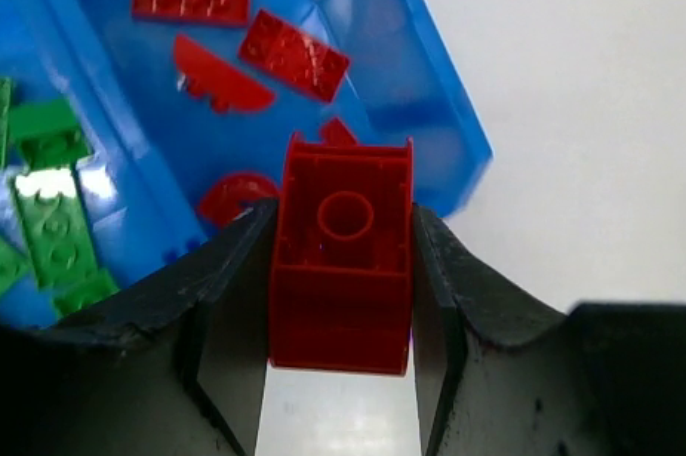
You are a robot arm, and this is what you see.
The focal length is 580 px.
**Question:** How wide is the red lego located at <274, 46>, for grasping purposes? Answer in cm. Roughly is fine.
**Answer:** ~3 centimetres

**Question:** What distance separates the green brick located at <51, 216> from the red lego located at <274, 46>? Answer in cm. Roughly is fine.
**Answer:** ~15 centimetres

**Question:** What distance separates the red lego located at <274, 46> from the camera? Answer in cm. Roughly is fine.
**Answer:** ~35 centimetres

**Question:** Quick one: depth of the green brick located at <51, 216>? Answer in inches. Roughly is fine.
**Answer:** ~12 inches

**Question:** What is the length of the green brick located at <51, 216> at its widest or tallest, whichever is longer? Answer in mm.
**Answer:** ~63 millimetres

